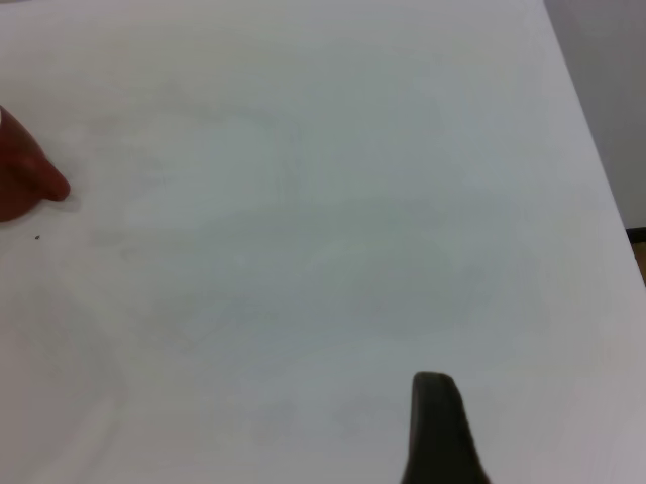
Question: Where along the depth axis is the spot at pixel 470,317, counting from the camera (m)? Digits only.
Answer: 0.500

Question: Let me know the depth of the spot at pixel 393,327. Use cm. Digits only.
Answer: 49.9

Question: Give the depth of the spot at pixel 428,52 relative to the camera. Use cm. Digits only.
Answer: 64.3

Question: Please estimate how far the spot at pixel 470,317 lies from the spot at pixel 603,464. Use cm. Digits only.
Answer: 13.9

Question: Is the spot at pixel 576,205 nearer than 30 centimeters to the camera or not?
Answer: No

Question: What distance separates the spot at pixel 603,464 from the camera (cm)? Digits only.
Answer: 44.1

